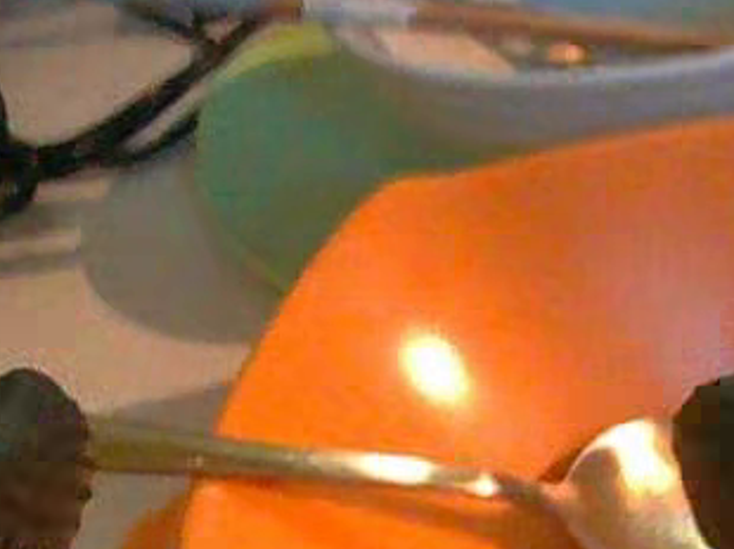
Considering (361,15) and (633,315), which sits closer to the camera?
(633,315)

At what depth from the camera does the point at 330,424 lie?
0.170 m

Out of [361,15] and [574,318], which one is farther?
[361,15]

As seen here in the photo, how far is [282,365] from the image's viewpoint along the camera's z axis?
170 mm

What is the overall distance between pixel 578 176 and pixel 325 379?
0.066 m

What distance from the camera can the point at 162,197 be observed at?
0.337 meters

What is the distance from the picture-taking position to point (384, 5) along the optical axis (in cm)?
25.5

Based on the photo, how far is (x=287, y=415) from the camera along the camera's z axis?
0.166 meters

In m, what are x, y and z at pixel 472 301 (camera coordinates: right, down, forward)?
(0.021, 0.006, 0.193)

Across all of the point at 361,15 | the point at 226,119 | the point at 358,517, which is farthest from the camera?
the point at 226,119

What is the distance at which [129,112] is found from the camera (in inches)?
14.48

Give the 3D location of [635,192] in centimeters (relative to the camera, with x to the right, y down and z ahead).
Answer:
(5.2, -1.6, 19.4)

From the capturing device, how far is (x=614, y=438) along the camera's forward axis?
0.608 feet

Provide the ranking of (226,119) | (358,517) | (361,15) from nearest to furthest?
1. (358,517)
2. (361,15)
3. (226,119)

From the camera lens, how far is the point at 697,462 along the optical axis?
10.1cm

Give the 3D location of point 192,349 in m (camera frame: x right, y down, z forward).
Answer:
(-0.050, 0.021, 0.271)

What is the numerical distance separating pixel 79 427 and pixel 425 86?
145 millimetres

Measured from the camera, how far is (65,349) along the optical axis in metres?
0.285

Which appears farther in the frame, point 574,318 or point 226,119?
point 226,119

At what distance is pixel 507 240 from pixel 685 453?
0.095 meters

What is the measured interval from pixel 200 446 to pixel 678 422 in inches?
2.98

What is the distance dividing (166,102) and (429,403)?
22.5 cm
